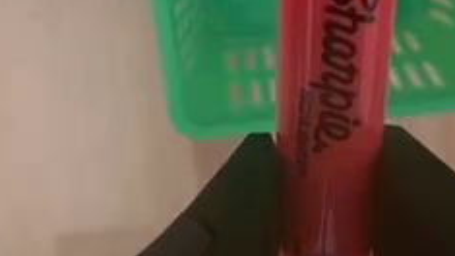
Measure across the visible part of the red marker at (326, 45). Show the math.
Physical size ≈ 1.5 cm
Edge pixels: (279, 44), (390, 47)
Apparent size = sqrt((390 - 279)^2 + (47 - 44)^2) = 111 px
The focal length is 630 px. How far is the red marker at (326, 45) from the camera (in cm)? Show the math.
Distance = focal length * physical size / apparent size = 630 * 1.5 / 111 = 8.5 cm
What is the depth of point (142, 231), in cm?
28.1
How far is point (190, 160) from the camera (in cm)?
27.2
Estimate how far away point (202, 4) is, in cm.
24.2
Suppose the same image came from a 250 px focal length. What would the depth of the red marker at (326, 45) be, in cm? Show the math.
Distance = focal length * physical size / apparent size = 250 * 1.5 / 111 = 3.4 cm
